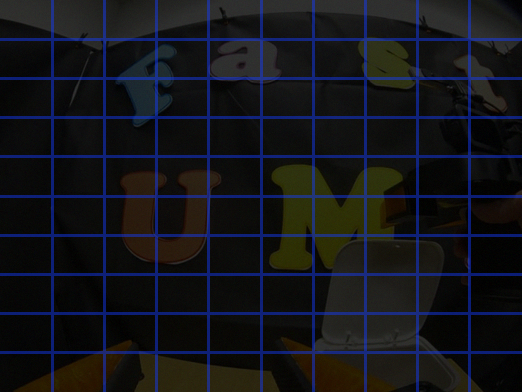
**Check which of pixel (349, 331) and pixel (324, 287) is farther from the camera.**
pixel (324, 287)

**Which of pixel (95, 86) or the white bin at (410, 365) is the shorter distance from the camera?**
the white bin at (410, 365)

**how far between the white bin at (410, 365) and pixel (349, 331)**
5.7 in

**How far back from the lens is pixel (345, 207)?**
25.7 in

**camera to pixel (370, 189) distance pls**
25.8 in

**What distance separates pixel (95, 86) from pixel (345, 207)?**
36.7 in

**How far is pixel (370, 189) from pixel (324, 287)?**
11.7 in

